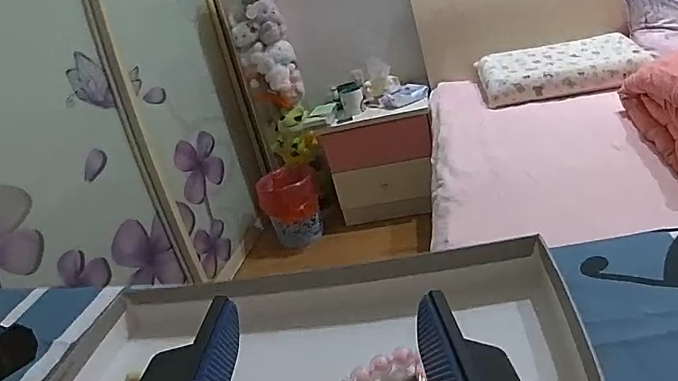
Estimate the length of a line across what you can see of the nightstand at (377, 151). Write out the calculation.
Actual size ≈ 46.1 cm
Opposite edges: (370, 109), (388, 218)
Size in pixels = sqrt((388 - 370)^2 + (218 - 109)^2) = 110 px
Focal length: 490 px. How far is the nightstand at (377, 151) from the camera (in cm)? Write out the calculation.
Distance from the camera = focal length * actual size / size in pixels = 490 * 46.1 / 110 = 205.4 cm
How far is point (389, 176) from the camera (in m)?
1.95
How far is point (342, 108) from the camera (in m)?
2.07
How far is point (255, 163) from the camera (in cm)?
233.7
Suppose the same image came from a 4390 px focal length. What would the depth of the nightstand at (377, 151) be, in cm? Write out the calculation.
Distance from the camera = focal length * actual size / size in pixels = 4390 * 46.1 / 110 = 1839.8 cm
